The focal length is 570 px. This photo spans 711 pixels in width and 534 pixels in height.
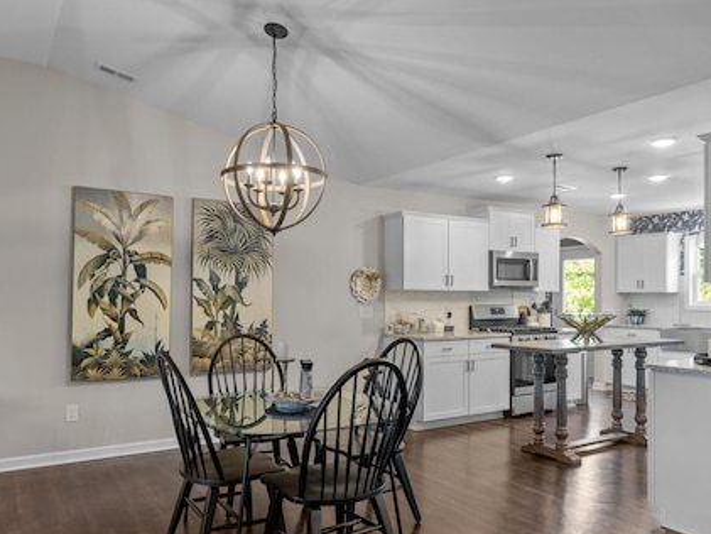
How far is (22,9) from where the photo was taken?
353cm

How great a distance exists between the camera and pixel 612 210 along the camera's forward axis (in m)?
7.74

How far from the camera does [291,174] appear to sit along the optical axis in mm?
2898

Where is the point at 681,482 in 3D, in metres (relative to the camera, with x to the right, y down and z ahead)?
(1.80, 1.19, 3.25)

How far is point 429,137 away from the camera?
4.71 metres

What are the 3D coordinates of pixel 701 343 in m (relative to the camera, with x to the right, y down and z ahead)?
(4.17, 0.94, 7.18)

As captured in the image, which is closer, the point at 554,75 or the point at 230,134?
the point at 554,75

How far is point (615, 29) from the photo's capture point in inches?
120

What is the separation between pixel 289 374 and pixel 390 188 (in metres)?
2.25

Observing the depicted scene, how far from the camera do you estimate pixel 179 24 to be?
3559 mm

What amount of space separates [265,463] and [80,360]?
2259mm

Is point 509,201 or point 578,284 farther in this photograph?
point 578,284

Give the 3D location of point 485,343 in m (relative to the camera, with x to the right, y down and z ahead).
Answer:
(1.35, 0.81, 6.06)

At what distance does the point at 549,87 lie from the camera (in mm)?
3693

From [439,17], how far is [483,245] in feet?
12.1

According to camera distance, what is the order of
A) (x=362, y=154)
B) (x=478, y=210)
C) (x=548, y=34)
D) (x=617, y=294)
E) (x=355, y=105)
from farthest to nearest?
(x=617, y=294)
(x=478, y=210)
(x=362, y=154)
(x=355, y=105)
(x=548, y=34)

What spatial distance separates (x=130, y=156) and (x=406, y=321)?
322 centimetres

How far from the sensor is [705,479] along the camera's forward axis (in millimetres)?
3150

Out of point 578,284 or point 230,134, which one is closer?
point 230,134

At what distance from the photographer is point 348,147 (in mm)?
5163

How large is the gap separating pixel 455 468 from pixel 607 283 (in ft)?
16.5

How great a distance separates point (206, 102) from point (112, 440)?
112 inches

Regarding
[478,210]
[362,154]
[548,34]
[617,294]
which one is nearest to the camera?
[548,34]
